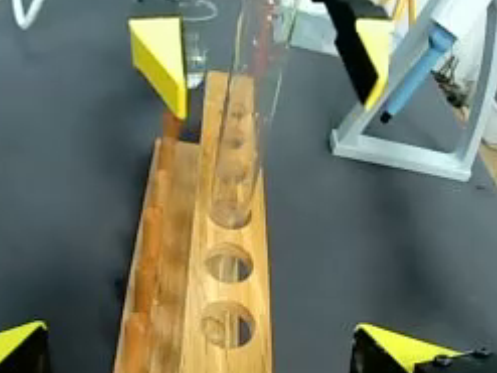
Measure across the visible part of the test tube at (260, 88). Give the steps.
Physical size ≈ 1.8 cm
Edges: (229, 83), (278, 91)
Size in the image = √((278 - 229)² + (91 - 83)²) = 50 px
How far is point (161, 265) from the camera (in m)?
0.262
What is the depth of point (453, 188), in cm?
38.7
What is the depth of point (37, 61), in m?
0.446
